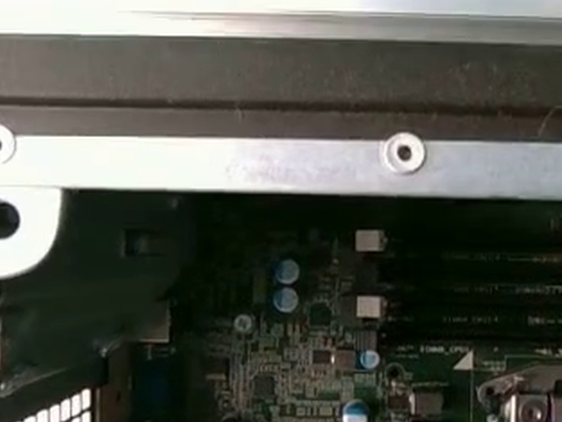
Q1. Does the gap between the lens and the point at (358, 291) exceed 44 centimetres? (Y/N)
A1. N

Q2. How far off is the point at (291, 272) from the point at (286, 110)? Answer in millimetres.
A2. around 144 millimetres

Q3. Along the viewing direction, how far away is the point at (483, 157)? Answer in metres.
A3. around 0.084 metres

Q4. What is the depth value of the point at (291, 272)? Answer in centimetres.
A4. around 22.8 centimetres

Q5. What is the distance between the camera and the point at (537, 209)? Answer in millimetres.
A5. around 225 millimetres

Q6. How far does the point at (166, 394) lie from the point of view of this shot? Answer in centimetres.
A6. around 23.8 centimetres

